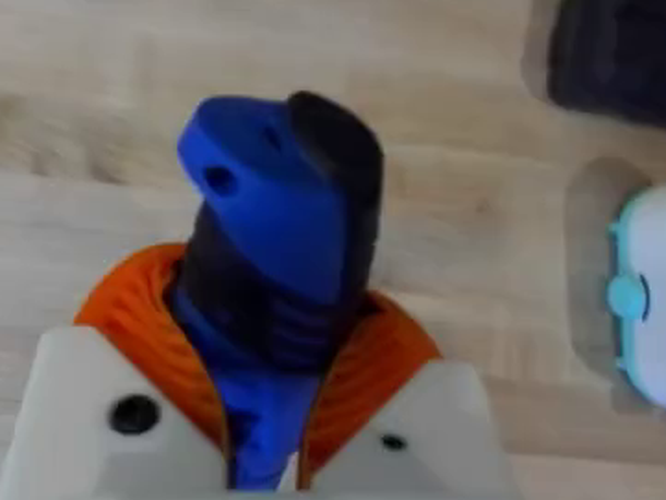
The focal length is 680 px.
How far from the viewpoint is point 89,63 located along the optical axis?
0.386 m

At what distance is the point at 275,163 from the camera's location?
156 millimetres

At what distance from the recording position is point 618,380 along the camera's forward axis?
454 mm

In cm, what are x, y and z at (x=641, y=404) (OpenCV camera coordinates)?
(19.5, 9.9, 45.6)

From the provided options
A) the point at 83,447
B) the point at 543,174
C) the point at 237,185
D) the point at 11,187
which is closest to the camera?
the point at 83,447

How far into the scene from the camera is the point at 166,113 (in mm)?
396

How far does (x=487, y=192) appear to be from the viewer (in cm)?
43.9

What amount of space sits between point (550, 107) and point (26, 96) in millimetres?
326

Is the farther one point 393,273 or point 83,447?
point 393,273

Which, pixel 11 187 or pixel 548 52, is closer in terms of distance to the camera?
pixel 11 187

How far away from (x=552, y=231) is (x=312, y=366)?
31.5 cm

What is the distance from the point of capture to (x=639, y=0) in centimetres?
39.2

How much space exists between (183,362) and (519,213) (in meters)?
0.329

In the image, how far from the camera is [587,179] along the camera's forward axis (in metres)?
0.454

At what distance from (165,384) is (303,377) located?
0.126ft

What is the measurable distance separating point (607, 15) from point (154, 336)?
0.340 metres

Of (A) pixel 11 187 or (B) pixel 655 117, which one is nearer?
(A) pixel 11 187

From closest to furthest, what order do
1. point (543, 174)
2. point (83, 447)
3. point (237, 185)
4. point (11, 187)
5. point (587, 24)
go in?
1. point (83, 447)
2. point (237, 185)
3. point (11, 187)
4. point (587, 24)
5. point (543, 174)

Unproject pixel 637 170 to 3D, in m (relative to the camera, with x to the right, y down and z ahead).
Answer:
(0.196, -0.052, 0.462)

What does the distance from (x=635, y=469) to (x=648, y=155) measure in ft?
0.663

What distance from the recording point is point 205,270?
16.5cm

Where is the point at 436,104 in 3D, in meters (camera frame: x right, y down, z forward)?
(0.064, -0.092, 0.433)

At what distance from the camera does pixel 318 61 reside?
41.7cm
